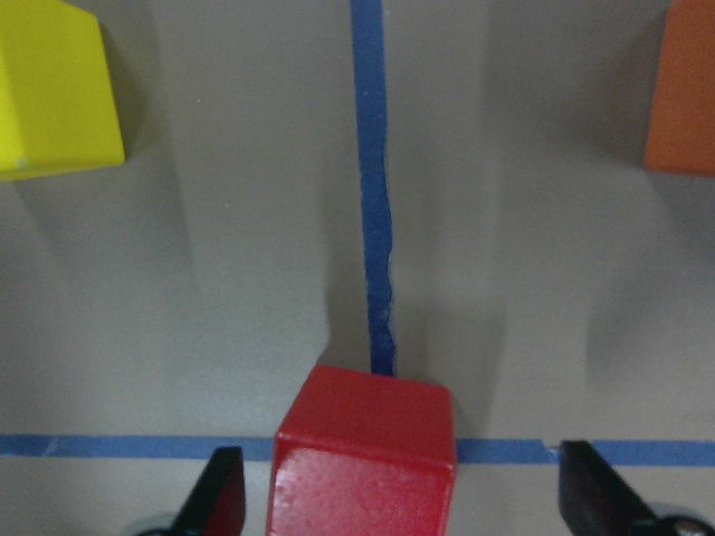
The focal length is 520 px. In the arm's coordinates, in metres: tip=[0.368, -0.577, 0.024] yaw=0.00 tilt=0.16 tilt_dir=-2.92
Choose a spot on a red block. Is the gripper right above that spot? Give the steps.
Red block: at (365, 458)
Where the gripper would land: (398, 454)
Error right in the image ≈ -0.007 m
Error up in the image ≈ 0.009 m
Image right, in the arm's axes = (cos(yaw), sin(yaw)) = (cos(0.00), sin(0.00)) = (1.000, 0.000)
Image up, in the arm's axes = (-sin(yaw), cos(yaw)) = (0.000, 1.000)
Move = error right * image right + error up * image up = -0.007 * (1.000, 0.000) + 0.009 * (0.000, 1.000) = (-0.007, 0.009) m
Target = tip + move = (0.368, -0.577) + (-0.007, 0.009) = (0.361, -0.568) m
Distance to move = sqrt((-0.007)^2 + 0.009^2) = 0.011 m
Lined up (within 0.02 m)? 0.011 < 0.02, so yes
